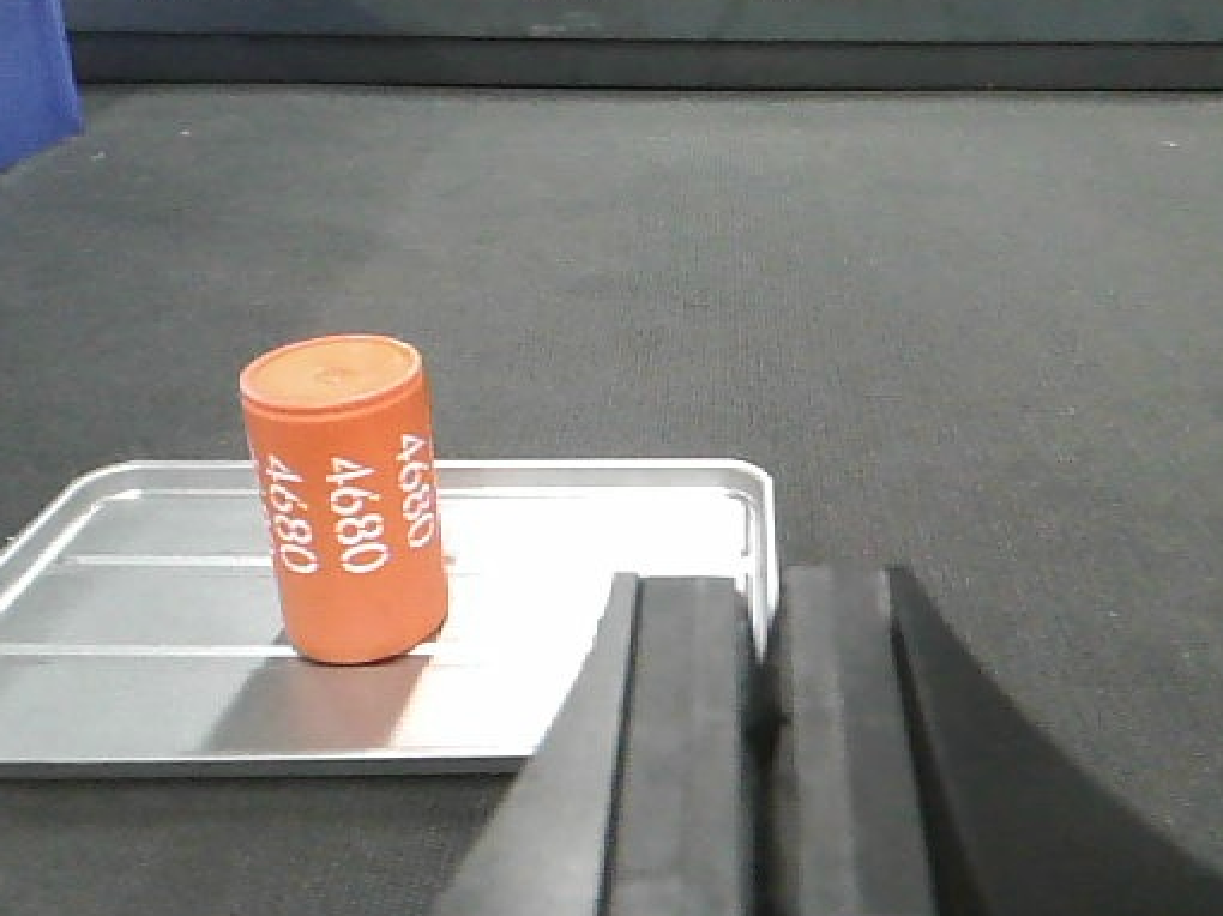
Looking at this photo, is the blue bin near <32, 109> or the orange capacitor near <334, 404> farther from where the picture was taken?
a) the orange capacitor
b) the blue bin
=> b
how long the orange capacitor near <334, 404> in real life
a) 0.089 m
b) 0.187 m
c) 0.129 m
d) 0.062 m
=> a
